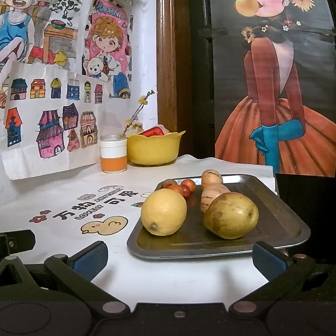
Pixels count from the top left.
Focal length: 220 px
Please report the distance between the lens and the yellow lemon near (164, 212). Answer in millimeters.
Approximately 248 millimeters.

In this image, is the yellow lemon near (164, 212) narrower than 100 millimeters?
Yes.

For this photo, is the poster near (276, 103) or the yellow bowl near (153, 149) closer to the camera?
I'd say the yellow bowl.

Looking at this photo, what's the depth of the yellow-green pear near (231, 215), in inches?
About 8.6 inches.

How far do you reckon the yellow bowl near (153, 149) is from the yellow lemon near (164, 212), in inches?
The distance is about 17.0 inches.

